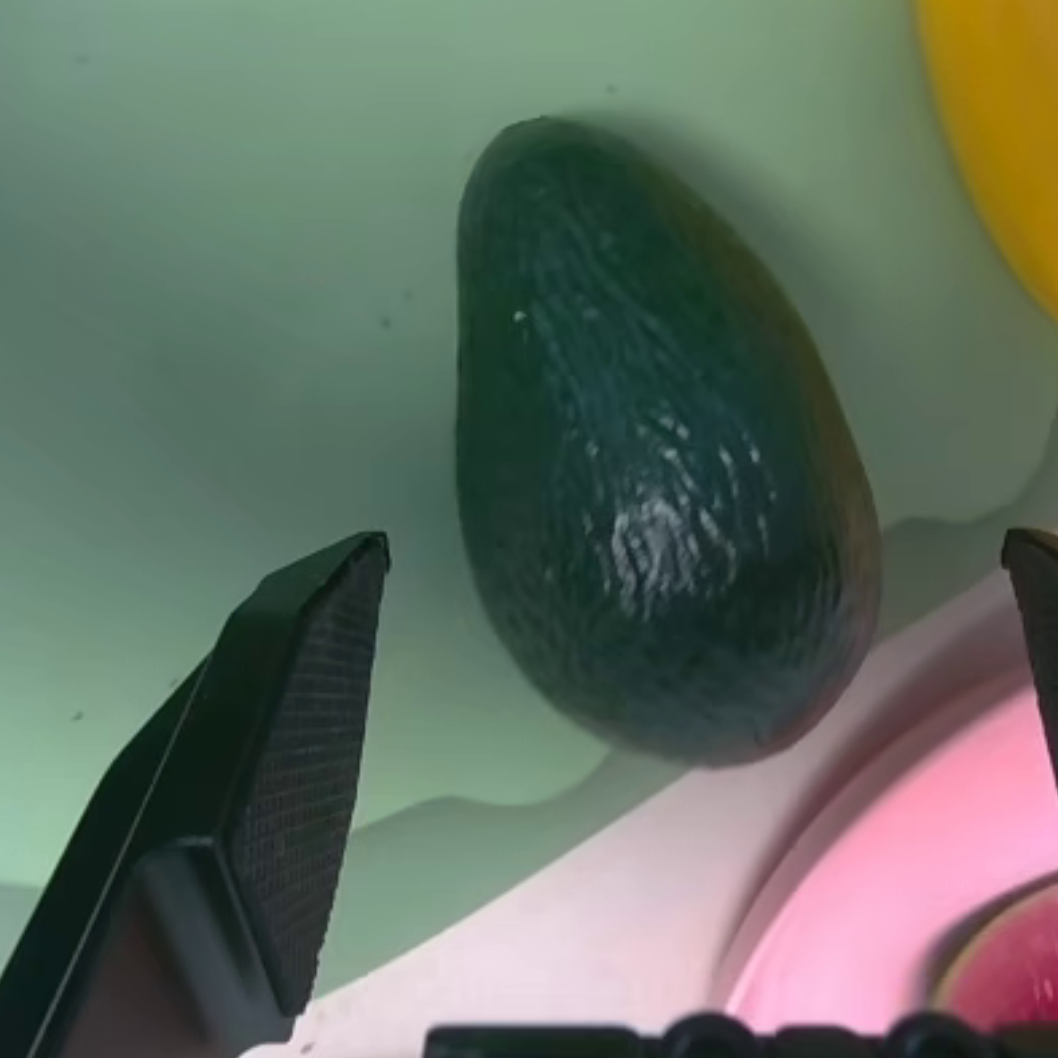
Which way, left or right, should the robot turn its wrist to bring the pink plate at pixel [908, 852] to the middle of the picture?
right
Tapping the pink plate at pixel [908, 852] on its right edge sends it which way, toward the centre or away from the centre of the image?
toward the centre
